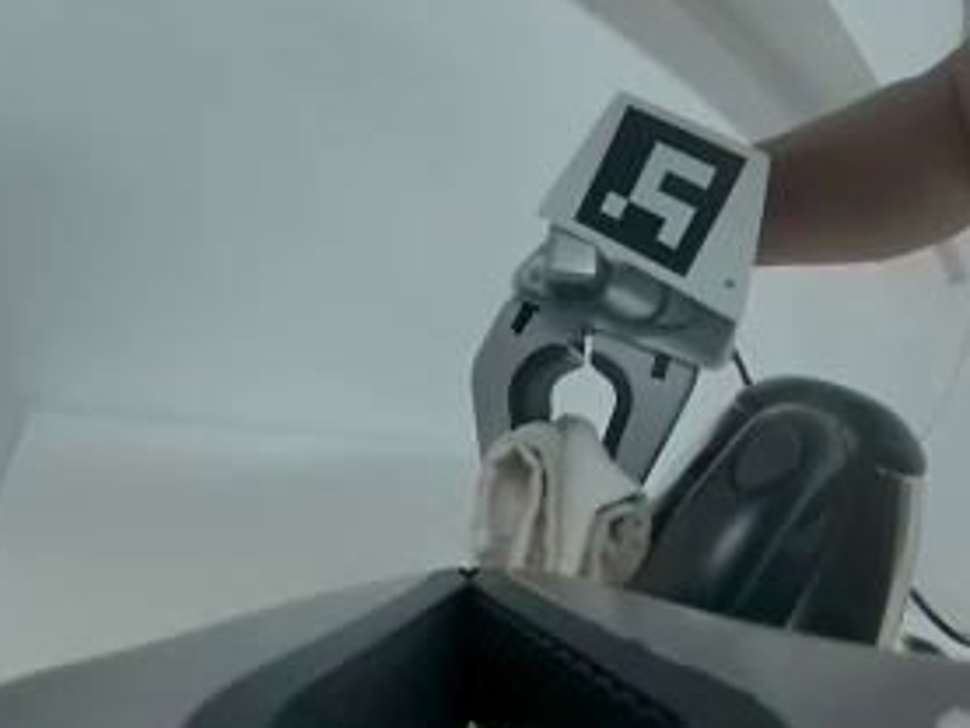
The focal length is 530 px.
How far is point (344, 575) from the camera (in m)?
0.33
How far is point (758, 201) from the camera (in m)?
0.19
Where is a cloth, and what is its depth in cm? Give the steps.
Location: (562, 495)
Opposite edges: (477, 484), (650, 508)
Apparent size = √((650 − 477)² + (508 − 484)²) = 175 px
Actual size ≈ 6.8 cm
Depth = focal length × actual size / apparent size = 530 × 6.8 / 175 = 20.6 cm
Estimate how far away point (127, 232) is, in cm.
38.1
